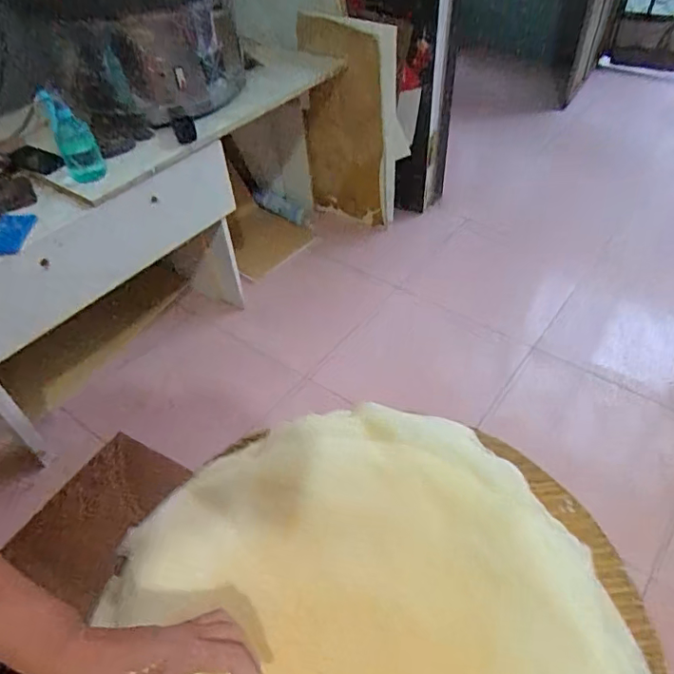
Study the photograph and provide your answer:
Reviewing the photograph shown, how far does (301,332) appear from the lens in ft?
6.561

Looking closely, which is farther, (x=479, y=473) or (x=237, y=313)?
(x=237, y=313)

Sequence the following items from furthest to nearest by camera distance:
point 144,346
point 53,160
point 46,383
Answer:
point 144,346 → point 46,383 → point 53,160

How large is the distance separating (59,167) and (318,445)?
0.973 meters

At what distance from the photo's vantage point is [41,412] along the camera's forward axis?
148.6cm

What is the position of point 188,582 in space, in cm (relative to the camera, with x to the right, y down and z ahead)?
(-16.5, 27.4, 58.3)

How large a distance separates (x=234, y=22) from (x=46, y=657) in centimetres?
173.1

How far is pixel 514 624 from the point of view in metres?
0.546

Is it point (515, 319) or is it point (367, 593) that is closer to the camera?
point (367, 593)

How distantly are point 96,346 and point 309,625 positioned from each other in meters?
1.332

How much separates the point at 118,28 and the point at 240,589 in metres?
1.281

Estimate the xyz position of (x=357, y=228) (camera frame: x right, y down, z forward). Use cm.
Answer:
(8.6, -43.0, 215.3)

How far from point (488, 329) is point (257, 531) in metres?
1.347

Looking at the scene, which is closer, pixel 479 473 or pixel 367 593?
pixel 367 593

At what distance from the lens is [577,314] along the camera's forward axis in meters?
1.741

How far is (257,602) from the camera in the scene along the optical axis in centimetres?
57.1

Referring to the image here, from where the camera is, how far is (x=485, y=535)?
606 millimetres

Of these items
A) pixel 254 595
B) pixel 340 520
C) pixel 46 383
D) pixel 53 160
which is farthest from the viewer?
pixel 46 383

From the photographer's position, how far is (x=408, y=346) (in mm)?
1898

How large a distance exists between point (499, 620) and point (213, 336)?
1522mm

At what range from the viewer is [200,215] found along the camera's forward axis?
1392 mm

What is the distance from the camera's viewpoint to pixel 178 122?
54.06 inches

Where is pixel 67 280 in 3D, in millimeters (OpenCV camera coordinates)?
(-587, -120, 1190)
